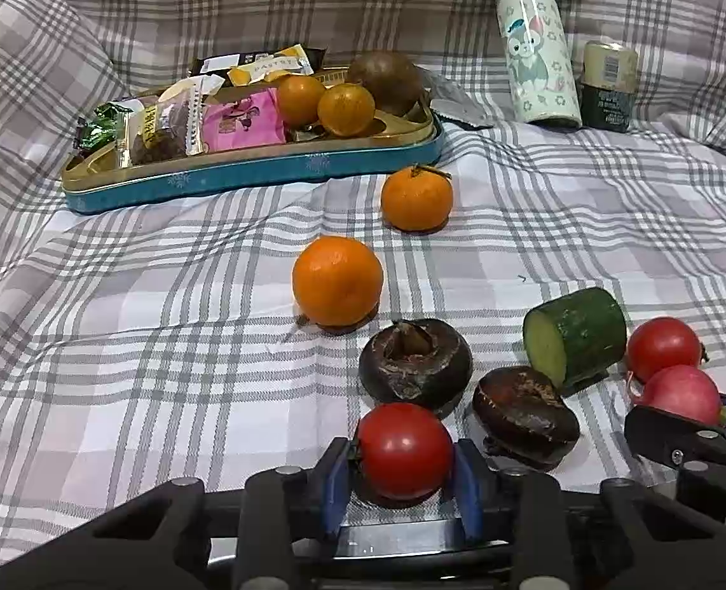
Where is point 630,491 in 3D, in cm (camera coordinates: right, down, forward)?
(5.6, 4.1, 8.2)

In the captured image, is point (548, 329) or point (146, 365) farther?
point (146, 365)

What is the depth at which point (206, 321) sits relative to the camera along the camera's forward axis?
9.10 inches

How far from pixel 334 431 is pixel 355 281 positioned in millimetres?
66

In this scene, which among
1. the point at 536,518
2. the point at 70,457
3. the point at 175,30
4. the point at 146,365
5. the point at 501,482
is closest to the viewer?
the point at 536,518

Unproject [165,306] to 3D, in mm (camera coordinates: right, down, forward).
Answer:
(-106, 4, 240)

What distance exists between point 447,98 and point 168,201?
24.7cm

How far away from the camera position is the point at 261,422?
18.8 centimetres

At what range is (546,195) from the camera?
0.32 metres

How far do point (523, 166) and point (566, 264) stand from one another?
12.6cm

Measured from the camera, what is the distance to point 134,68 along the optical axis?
1.463 feet

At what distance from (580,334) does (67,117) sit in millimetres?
475

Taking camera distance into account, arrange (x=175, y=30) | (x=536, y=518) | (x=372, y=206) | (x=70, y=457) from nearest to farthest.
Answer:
(x=536, y=518), (x=70, y=457), (x=372, y=206), (x=175, y=30)

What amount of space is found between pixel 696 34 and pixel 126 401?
0.59 metres

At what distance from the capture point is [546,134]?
0.39 m

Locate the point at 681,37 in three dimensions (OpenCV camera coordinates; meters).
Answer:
(0.329, -0.290, 0.370)

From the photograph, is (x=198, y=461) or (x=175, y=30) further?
(x=175, y=30)

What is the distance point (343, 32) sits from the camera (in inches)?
18.49

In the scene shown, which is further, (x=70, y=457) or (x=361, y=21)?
(x=361, y=21)

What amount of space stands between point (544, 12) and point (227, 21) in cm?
32.9

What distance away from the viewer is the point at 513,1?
15.70 inches

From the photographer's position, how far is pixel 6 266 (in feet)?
0.96

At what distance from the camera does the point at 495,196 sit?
1.028 ft
